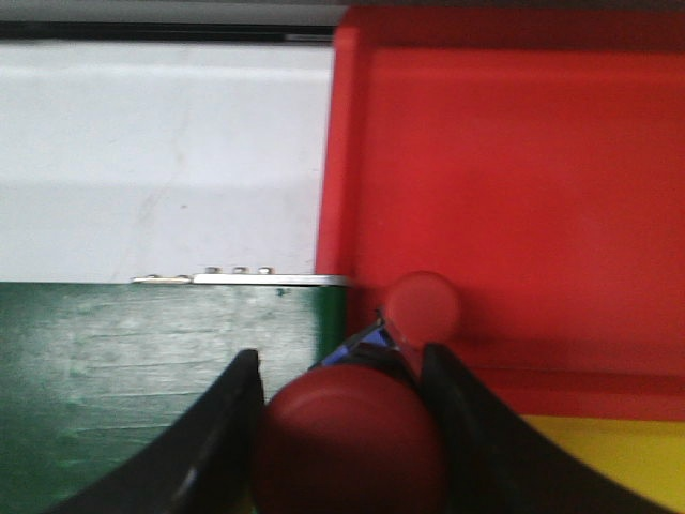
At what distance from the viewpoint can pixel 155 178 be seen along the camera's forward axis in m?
0.356

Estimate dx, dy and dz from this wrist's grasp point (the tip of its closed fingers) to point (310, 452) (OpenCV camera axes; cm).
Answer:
(-0.8, 0.2, -2.9)

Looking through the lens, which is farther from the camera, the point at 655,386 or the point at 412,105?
the point at 412,105

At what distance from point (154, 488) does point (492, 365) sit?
278 mm

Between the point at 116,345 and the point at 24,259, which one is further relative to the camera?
the point at 24,259

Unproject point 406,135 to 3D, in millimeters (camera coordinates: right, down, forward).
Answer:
(44, -72, 351)

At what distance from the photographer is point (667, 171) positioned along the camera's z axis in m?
0.338

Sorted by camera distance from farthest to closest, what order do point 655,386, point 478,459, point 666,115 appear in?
1. point 666,115
2. point 655,386
3. point 478,459

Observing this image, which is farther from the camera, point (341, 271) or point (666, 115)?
point (666, 115)

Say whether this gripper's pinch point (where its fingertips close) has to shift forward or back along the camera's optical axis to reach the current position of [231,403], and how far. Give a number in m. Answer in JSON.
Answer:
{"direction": "back", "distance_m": 0.028}

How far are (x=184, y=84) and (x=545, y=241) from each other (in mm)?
264

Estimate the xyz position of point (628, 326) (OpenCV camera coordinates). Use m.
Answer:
(0.173, 0.049, 0.318)

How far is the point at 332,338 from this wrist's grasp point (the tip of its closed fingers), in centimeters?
14.6

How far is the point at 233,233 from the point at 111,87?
0.139 m

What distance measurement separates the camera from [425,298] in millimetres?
252

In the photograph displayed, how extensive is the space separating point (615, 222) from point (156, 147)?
0.997ft

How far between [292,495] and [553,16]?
0.324m

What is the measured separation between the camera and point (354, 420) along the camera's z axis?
0.286ft

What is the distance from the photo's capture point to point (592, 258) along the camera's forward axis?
1.079ft

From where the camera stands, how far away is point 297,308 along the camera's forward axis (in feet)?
0.863

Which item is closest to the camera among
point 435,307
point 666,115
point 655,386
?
point 435,307

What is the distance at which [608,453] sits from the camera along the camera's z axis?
30.4 cm

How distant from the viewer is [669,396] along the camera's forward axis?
0.923 ft

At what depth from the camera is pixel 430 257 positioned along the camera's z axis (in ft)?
1.094

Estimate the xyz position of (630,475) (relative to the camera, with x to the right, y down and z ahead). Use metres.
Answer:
(0.166, 0.132, 0.302)

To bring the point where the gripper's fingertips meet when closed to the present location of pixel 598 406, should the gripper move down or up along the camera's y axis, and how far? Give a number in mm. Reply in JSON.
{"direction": "down", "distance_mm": 53}

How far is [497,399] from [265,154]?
0.952ft
